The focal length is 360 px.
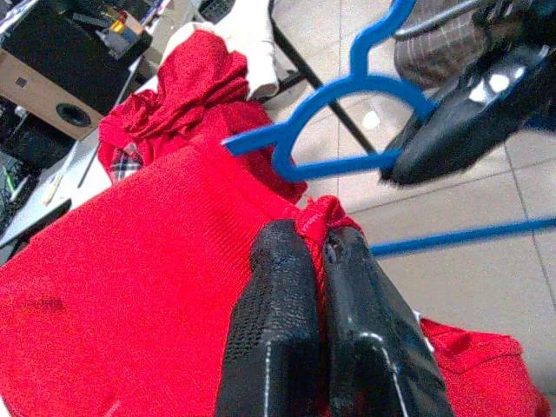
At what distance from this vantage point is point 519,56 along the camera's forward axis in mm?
133

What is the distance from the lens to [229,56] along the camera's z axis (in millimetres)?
627

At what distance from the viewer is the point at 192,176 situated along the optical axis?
0.109 m

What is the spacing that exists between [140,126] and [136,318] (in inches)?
21.97

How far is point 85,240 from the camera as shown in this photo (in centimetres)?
10.8

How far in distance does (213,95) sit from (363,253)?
1.751ft

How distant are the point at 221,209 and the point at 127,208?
0.096 feet

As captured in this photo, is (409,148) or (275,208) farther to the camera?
(409,148)

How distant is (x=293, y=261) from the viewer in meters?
0.070

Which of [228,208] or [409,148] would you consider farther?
[409,148]

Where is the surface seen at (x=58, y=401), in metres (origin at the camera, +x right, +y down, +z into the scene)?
(-0.065, 0.056, 0.103)

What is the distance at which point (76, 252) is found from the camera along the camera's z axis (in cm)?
10.8

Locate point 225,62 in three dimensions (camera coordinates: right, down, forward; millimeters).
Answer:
(-94, -249, 598)

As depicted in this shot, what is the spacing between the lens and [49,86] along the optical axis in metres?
1.122

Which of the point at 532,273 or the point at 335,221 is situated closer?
the point at 335,221

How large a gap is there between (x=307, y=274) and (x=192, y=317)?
1.87 inches

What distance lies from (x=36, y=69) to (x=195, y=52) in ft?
2.551

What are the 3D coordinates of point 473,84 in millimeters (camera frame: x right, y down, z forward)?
(75, -49, 138)

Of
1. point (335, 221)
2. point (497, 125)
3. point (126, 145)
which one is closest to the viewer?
point (335, 221)

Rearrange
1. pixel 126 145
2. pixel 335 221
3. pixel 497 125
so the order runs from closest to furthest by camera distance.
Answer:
pixel 335 221, pixel 497 125, pixel 126 145

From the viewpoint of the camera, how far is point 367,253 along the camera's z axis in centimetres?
7.4

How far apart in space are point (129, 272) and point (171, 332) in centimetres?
2.2

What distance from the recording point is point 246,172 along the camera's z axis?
0.110m
